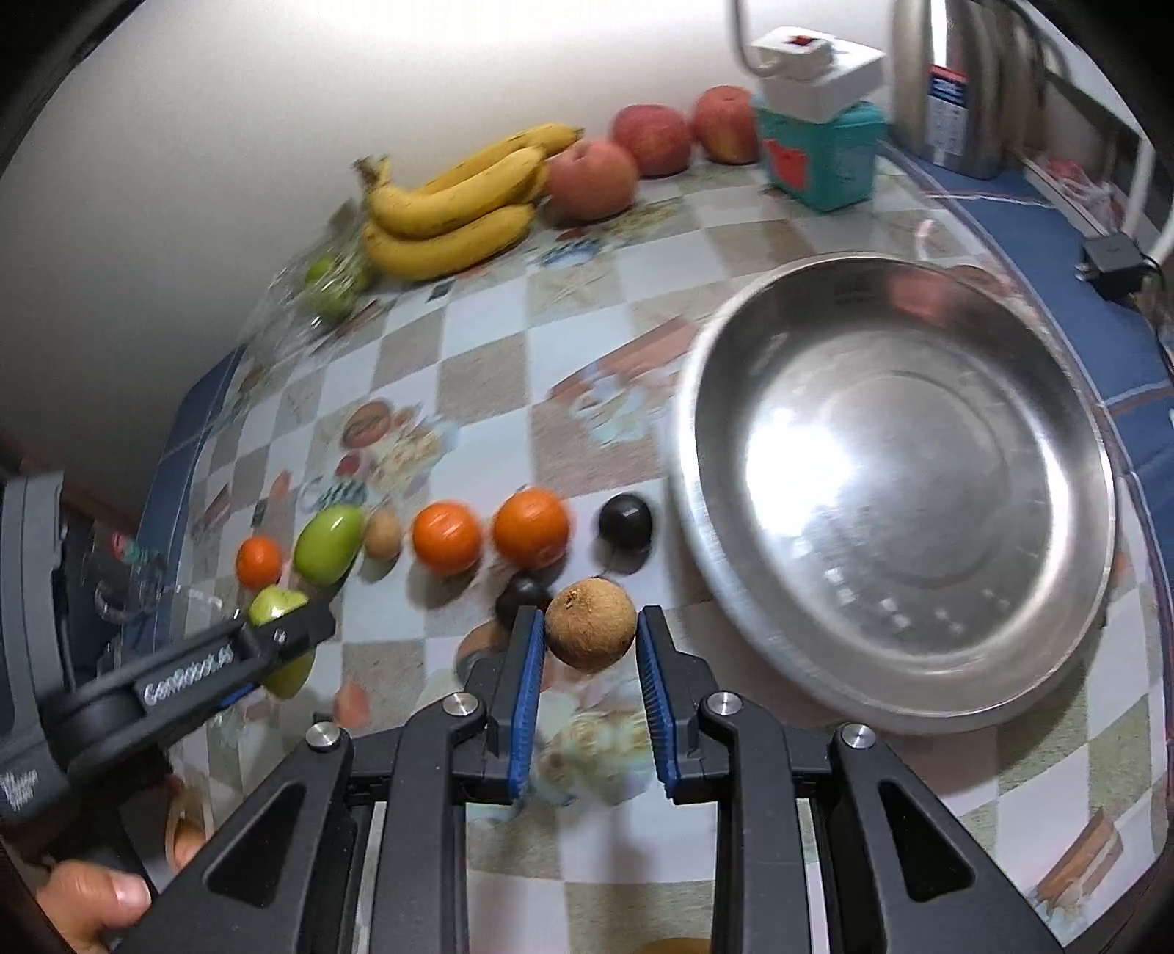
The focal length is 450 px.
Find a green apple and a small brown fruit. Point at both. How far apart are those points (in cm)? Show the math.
Green apple: at (328, 544), depth: about 22.9 cm
Small brown fruit: at (593, 614), depth: about 11.3 cm
Gap in the image plane: about 15.0 cm
Depth gap = 22.9 - 11.3 = 11.6 cm
Total distance = sqrt(gap in the image plane^2 + depth gap^2) = sqrt(15.0^2 + 11.6^2) = 19.0 cm
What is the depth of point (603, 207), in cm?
28.9
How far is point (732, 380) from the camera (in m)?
0.198
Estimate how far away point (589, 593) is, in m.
0.116
